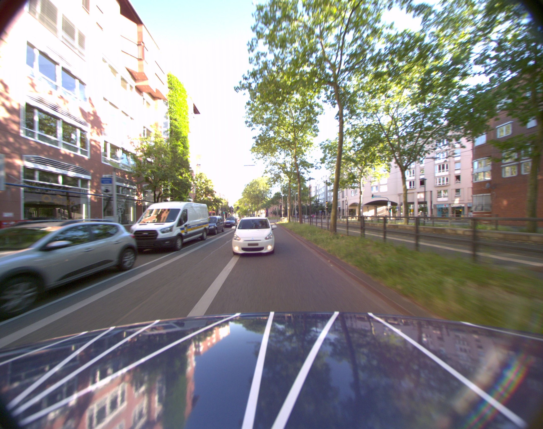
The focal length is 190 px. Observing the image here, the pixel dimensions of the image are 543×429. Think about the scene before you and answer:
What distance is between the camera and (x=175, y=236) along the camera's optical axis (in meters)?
8.57

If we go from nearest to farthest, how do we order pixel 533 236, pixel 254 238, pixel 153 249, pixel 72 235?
pixel 72 235
pixel 254 238
pixel 153 249
pixel 533 236

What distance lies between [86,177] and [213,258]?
1352 centimetres

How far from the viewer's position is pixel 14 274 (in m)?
3.13

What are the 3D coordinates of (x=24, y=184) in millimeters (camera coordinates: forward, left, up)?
(10363, 13465, 1759)

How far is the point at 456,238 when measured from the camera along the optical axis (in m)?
11.4

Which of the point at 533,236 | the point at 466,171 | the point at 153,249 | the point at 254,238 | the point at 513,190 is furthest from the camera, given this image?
the point at 466,171

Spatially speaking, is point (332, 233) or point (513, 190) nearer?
point (332, 233)

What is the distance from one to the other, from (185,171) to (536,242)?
24071 millimetres

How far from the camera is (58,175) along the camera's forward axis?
556 inches

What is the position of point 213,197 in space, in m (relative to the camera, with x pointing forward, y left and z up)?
(36.53, 11.40, 3.76)

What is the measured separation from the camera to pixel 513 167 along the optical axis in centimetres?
2584

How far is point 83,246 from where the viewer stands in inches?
176

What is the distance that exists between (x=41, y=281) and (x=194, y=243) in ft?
27.7

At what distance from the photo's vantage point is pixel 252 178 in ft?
258

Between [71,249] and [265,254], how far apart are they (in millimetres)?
5106

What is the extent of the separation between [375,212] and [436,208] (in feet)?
49.9

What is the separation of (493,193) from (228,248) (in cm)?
3430

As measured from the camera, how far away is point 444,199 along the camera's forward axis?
40.5m

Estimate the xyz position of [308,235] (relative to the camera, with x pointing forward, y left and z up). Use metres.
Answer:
(11.99, -2.27, -1.20)

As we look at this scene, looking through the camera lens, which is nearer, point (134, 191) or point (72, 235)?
point (72, 235)

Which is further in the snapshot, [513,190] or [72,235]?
[513,190]

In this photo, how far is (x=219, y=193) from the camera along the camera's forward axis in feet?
255
